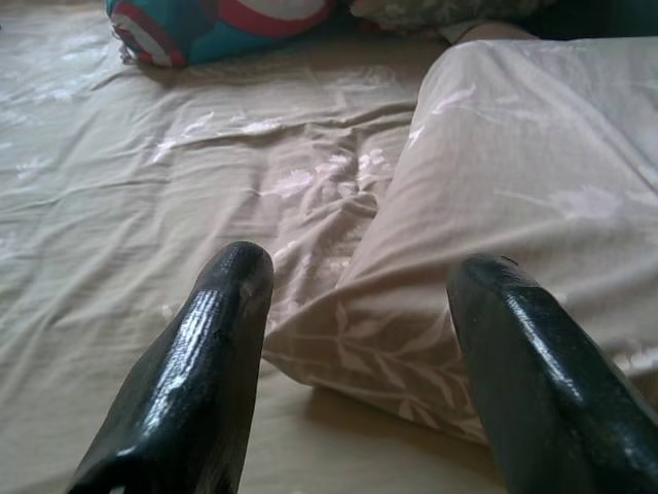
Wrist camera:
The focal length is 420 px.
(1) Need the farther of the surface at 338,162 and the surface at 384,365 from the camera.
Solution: Of the surface at 338,162 and the surface at 384,365, the more remote from the camera is the surface at 338,162.
